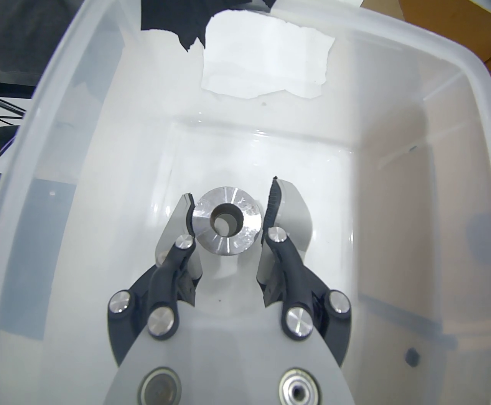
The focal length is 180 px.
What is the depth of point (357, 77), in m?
0.10
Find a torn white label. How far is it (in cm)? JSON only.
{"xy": [264, 57], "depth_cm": 10.1}
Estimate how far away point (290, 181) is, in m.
0.16
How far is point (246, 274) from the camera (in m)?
0.14
